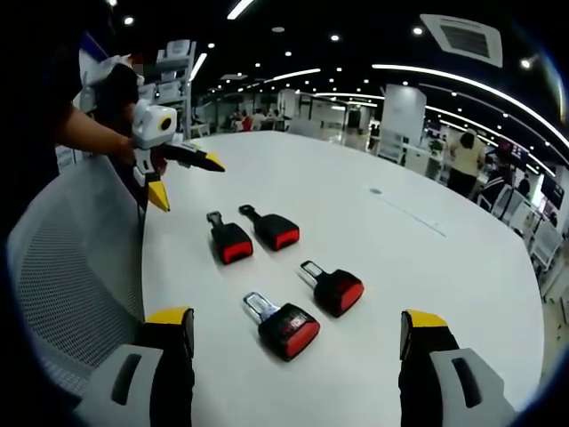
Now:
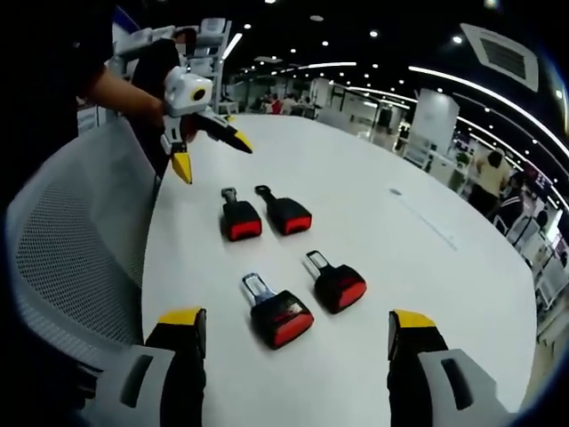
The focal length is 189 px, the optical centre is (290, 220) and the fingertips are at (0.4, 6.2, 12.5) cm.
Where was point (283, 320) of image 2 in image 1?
[291, 332]
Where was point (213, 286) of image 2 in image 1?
[216, 310]
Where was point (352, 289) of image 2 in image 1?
[350, 291]
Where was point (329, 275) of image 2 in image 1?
[325, 282]
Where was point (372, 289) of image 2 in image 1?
[368, 288]
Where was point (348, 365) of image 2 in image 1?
[361, 363]
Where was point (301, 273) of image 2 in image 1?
[299, 284]
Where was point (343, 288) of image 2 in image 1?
[342, 292]
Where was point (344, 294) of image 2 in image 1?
[344, 298]
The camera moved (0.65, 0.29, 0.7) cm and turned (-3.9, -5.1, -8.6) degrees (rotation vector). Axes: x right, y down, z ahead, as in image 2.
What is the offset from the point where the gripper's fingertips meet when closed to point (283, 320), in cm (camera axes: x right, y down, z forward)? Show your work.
In image 1: (291, 332)
Lens distortion: too large to triangulate
Estimated depth ~ 15.7 cm
Right of the camera ~ -0.6 cm
Down from the camera ~ 9.2 cm
From the fingertips = (right, down, depth) - fingertips = (-0.6, 9.2, 15.7) - (0.4, 6.2, 12.5) = (-1.0, 3.0, 3.2) cm
Between the fingers? no
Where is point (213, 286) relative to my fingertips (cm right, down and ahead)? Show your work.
In image 1: (216, 310)
Lens distortion: too large to triangulate
Estimated depth ~ 20.4 cm
Right of the camera ~ -9.2 cm
Down from the camera ~ 7.9 cm
From the fingertips = (right, down, depth) - fingertips = (-9.2, 7.9, 20.4) - (0.4, 6.2, 12.5) = (-9.6, 1.7, 7.9) cm
Between the fingers? no
